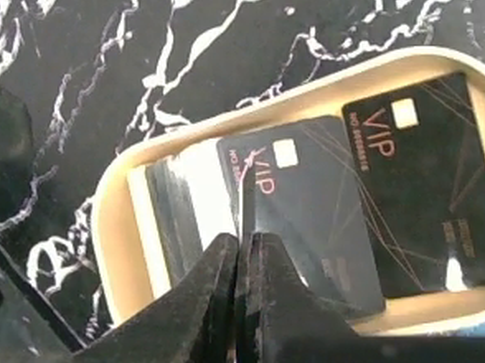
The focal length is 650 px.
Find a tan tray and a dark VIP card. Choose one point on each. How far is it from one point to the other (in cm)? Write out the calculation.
Tan tray: pixel (442, 312), depth ≈ 24.8 cm
Dark VIP card: pixel (434, 226), depth ≈ 26.3 cm
Gap in the image plane ≈ 3.2 cm
Depth gap = 26.3 − 24.8 = 1.5 cm
Straight-line distance = √(gap in the image plane² + depth gap²) = √(3.2² + 1.5²) = 3.5 cm
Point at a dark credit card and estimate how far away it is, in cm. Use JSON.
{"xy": [306, 197], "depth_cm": 27.5}
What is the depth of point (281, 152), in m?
0.276
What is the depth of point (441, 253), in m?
0.262
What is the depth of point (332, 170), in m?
0.277
